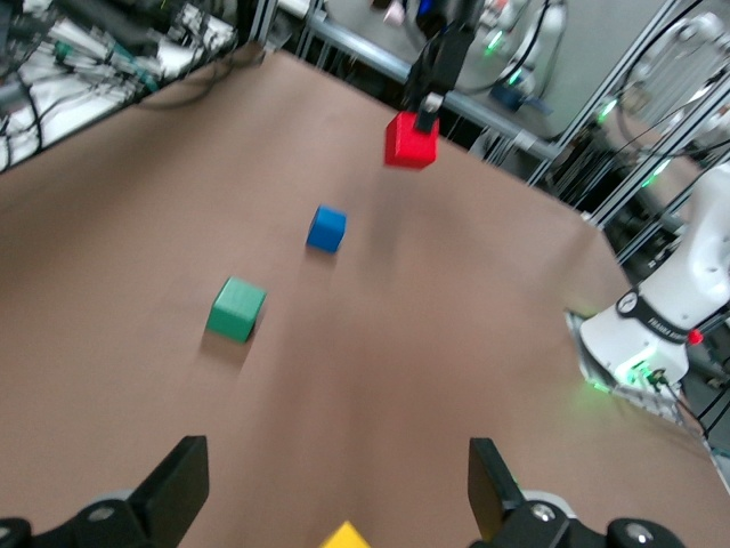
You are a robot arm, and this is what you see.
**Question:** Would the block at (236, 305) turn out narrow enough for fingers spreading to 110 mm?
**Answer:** Yes

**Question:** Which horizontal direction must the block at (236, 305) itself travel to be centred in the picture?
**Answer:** Right

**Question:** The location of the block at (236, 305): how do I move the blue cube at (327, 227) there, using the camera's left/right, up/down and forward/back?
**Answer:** 91 mm to the left, 114 mm down and 188 mm back

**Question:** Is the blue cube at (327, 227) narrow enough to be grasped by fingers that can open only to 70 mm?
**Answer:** Yes

